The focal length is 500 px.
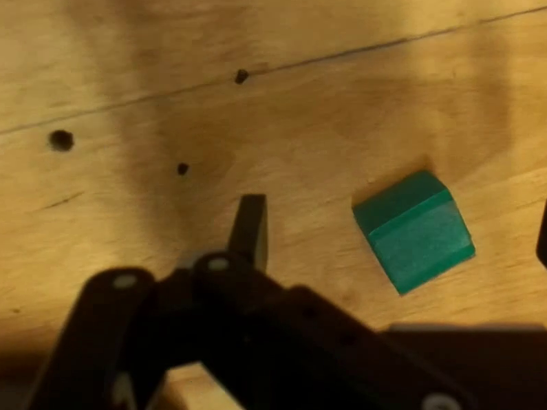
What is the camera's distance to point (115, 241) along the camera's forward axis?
0.226m

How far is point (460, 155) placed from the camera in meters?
0.227

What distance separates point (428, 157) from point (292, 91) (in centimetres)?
7.0

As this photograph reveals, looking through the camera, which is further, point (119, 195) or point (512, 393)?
point (119, 195)

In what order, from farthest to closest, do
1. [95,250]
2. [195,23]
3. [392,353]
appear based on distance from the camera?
1. [95,250]
2. [195,23]
3. [392,353]

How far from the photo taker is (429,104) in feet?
0.713

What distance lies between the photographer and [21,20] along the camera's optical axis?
0.194 m

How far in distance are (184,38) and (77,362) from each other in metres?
0.145

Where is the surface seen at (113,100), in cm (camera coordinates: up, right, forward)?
(4.2, -6.3, 20.6)

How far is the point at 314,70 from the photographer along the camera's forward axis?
209mm

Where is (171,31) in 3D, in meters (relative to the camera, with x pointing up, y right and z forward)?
(0.068, -0.039, 0.199)

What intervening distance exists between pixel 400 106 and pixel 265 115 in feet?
0.194

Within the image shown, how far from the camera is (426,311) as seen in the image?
0.255 metres

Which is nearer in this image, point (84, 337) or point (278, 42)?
point (84, 337)

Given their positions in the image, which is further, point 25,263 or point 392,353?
point 25,263

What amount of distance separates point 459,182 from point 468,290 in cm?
5.9

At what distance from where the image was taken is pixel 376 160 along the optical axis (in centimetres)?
22.4

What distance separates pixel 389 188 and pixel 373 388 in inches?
6.50

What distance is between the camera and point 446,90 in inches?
8.50

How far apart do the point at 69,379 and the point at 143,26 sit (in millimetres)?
150

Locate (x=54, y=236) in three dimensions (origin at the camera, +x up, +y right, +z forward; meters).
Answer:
(-0.013, -0.092, 0.222)

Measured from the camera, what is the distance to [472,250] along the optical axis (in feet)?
0.744

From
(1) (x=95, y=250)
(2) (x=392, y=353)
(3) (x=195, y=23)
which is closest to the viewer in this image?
(2) (x=392, y=353)
